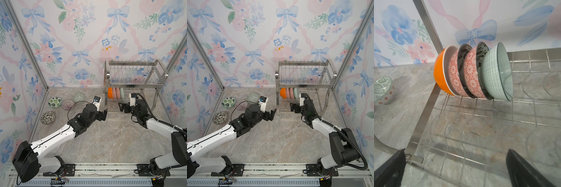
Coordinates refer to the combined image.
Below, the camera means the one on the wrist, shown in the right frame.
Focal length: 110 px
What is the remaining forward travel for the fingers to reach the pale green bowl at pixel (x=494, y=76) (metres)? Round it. 0.11 m
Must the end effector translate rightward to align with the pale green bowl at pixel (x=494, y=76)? yes
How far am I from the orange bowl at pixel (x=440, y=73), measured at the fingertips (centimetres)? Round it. 16 cm
